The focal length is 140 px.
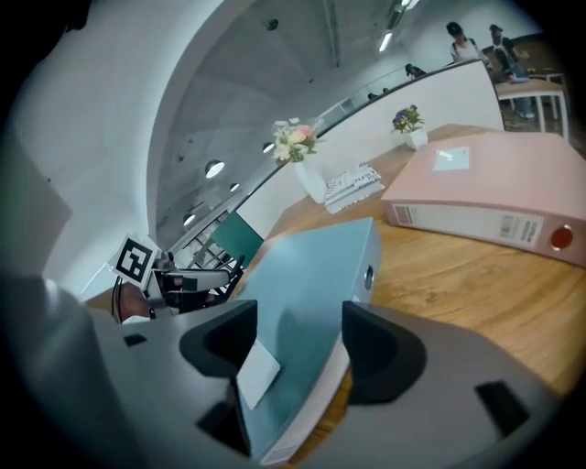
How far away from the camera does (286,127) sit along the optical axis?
1.180 feet

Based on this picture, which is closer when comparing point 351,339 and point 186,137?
point 351,339

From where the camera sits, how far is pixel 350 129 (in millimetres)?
507

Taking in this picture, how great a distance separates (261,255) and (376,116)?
2.501ft

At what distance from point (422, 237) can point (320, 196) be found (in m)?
0.386

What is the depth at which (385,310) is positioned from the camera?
61 mm

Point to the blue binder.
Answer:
(311, 274)

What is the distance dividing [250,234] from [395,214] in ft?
3.495

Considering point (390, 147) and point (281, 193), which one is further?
point (281, 193)

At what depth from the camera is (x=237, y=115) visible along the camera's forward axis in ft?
10.307

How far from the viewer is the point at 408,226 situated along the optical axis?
184 millimetres

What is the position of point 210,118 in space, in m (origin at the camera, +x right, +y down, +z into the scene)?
(-2.200, -2.819, 2.474)

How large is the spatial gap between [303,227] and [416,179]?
0.346 meters

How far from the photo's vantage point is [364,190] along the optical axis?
33.7cm

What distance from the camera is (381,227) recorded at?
23.2cm

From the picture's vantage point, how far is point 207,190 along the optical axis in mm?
5022

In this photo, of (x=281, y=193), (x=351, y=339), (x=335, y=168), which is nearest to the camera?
(x=351, y=339)

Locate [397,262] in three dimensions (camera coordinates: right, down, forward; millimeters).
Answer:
(135, 41, 163)
